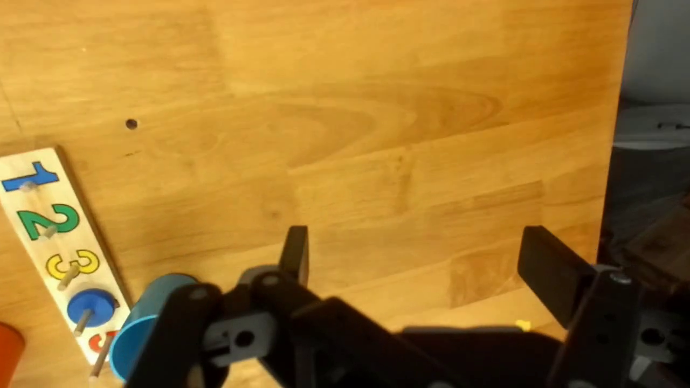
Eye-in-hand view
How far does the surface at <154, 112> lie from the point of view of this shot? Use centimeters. Estimated at 33.7 centimeters.
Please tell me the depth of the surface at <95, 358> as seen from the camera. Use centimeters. 39.2 centimeters or so.
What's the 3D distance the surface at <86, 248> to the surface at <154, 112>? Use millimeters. Estimated: 137 millimeters.
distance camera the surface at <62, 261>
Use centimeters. Around 35.0 centimeters.
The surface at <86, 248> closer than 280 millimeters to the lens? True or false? false
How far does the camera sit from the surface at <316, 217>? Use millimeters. Around 414 millimeters.
